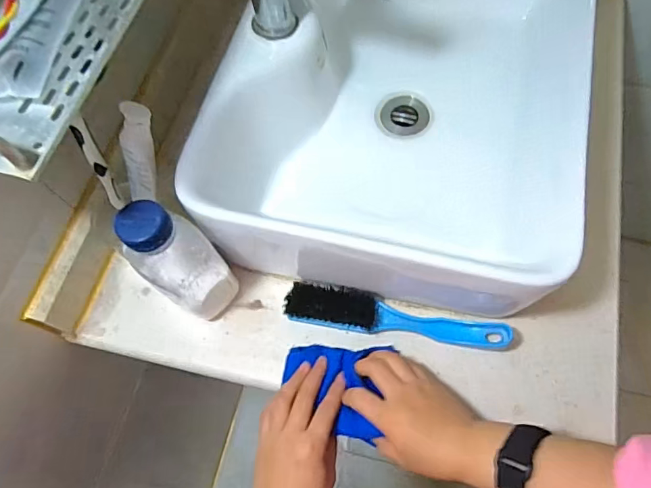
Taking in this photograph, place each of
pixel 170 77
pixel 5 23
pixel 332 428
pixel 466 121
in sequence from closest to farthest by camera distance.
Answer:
pixel 5 23
pixel 332 428
pixel 466 121
pixel 170 77

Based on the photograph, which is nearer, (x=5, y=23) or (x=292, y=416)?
(x=5, y=23)

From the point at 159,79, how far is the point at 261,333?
0.35 m

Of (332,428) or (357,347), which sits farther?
(357,347)

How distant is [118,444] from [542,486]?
0.57 metres

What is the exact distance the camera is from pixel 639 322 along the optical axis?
1096 mm

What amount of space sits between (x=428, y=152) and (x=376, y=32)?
196 mm

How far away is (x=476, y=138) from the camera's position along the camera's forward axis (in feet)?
1.76

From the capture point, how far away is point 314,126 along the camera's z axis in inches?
21.87

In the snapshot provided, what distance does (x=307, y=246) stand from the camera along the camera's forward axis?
524mm

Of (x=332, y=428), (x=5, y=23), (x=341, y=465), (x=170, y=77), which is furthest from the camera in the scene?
(x=341, y=465)

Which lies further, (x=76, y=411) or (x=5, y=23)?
(x=76, y=411)

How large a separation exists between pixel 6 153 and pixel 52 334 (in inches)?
11.43

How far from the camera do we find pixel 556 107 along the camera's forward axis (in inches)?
19.62

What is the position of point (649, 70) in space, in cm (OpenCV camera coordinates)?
(78.7, -42.1, 108.5)

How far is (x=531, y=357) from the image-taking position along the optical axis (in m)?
0.47

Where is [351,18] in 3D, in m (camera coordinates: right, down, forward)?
(0.036, -0.298, 0.621)

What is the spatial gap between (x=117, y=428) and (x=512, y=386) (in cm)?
51.5

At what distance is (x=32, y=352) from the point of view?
0.49 metres

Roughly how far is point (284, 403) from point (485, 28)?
1.736ft

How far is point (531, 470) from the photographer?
12.73 inches

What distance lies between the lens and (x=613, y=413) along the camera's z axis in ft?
1.42

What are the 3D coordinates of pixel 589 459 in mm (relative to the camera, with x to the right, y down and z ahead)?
(178, 146, 305)
